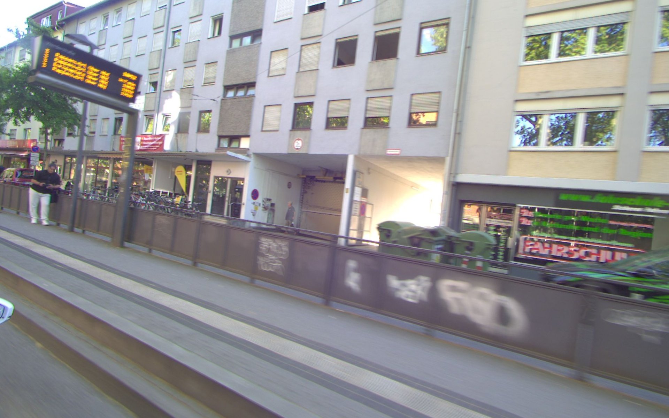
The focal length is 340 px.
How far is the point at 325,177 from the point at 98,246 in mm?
14575

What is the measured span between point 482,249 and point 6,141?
154 feet

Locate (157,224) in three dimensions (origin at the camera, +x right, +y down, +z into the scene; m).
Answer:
(-3.56, 0.13, 6.85)

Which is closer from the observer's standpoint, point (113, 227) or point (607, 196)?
point (113, 227)

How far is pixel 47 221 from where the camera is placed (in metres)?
9.03

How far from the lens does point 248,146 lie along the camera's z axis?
18.6 metres

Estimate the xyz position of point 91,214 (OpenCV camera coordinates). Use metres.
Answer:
(-5.86, -0.10, 8.22)

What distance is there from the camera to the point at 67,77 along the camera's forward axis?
603 centimetres

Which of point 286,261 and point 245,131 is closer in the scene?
point 286,261

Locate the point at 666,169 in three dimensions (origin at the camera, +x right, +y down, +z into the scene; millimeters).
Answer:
(9302, -1316, 9678)

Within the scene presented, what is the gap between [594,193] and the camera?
10.5 m

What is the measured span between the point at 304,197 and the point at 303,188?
0.72m

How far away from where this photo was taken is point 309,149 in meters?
16.2

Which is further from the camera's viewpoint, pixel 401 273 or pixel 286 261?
pixel 286 261

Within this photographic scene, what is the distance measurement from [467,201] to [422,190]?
10.5 m

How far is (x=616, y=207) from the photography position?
33.5ft

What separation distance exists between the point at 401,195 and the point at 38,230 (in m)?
16.3

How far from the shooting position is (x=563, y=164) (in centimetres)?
1094

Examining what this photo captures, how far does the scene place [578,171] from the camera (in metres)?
10.7

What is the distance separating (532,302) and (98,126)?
3240cm

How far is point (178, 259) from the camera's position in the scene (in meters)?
6.70

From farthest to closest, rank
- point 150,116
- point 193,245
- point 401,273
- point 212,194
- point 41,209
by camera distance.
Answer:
1. point 150,116
2. point 212,194
3. point 41,209
4. point 193,245
5. point 401,273

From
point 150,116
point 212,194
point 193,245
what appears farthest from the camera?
point 150,116
